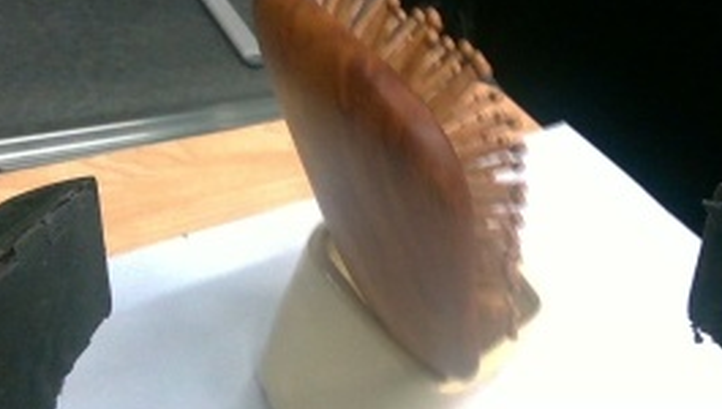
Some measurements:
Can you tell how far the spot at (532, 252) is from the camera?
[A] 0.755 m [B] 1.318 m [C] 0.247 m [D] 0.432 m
D
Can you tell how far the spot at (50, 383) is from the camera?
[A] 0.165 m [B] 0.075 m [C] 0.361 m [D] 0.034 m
B
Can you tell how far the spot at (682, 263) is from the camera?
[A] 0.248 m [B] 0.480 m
B
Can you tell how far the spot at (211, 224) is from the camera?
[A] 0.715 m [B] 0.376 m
B
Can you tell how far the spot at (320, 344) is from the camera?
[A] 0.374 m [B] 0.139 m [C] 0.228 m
C
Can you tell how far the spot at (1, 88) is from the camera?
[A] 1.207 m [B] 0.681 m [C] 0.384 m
A
